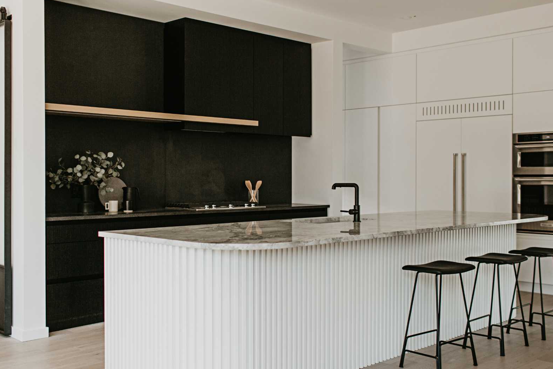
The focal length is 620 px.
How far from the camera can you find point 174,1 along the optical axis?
5.19 metres

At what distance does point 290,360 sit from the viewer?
10.7 ft

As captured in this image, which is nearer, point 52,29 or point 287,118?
point 52,29

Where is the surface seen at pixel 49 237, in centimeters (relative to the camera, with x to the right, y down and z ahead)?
(-164, 38, 448)

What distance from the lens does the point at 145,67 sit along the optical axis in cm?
561

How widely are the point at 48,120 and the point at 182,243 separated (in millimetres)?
2662

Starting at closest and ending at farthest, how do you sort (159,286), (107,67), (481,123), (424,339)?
(159,286) → (424,339) → (107,67) → (481,123)

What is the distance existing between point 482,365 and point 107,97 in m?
3.61

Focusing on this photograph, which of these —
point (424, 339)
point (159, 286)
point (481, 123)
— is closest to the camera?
point (159, 286)

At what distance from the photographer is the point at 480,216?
4938 millimetres

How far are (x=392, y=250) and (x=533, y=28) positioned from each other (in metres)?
3.41

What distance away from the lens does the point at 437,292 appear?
3.91 metres

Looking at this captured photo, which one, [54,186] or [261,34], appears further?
[261,34]

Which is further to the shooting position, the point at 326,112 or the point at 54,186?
the point at 326,112

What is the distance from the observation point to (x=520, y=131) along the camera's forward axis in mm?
6215

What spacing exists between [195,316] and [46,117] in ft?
8.97

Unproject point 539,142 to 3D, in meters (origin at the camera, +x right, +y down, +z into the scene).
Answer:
(2.55, -0.41, 6.07)

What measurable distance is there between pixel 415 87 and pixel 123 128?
3332 mm

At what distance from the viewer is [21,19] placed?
433 centimetres

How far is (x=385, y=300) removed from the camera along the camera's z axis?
12.8ft

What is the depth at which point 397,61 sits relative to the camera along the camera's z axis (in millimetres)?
7181

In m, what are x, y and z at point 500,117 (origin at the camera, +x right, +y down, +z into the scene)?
(2.27, -0.68, 6.34)

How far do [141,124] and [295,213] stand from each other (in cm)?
173
